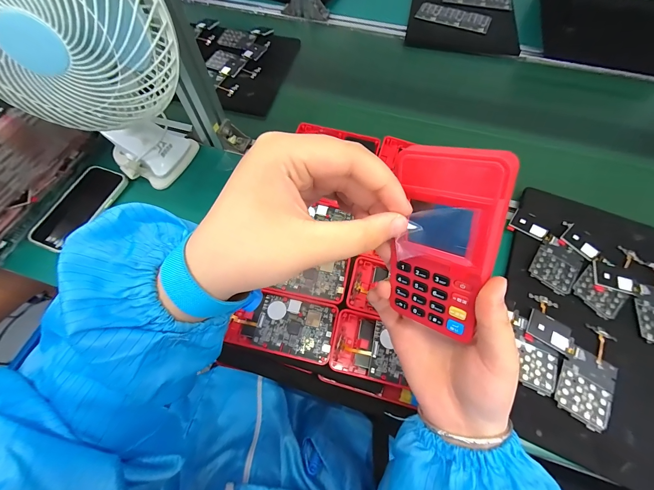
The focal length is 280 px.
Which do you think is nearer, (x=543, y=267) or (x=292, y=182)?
(x=292, y=182)

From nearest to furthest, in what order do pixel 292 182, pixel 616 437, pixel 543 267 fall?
1. pixel 292 182
2. pixel 616 437
3. pixel 543 267

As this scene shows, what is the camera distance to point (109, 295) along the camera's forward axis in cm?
14.4

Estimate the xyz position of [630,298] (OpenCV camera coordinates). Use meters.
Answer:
(0.394, 0.070, 0.368)

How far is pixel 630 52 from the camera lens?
584mm

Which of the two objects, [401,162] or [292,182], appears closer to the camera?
[292,182]

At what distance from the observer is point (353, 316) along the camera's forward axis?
30.2 centimetres

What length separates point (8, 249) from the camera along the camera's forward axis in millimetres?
408

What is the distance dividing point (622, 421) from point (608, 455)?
4.0cm

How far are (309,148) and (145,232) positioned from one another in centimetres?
12.4

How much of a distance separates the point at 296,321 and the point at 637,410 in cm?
38.8

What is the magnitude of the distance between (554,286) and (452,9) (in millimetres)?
720

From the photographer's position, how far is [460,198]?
149 millimetres

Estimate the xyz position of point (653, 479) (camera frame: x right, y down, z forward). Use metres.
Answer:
(0.332, 0.239, 0.289)

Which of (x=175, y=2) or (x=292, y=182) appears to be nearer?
(x=292, y=182)

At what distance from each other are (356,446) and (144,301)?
345 mm

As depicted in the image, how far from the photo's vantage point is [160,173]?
46.6 cm

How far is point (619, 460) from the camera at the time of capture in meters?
0.30

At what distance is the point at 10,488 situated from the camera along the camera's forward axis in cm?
13.9

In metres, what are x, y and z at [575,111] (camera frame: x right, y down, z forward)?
(0.598, -0.320, 0.683)

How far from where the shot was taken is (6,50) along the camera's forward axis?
0.27 meters

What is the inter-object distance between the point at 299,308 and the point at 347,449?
20.5 centimetres

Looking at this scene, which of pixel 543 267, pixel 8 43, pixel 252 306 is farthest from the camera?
pixel 543 267
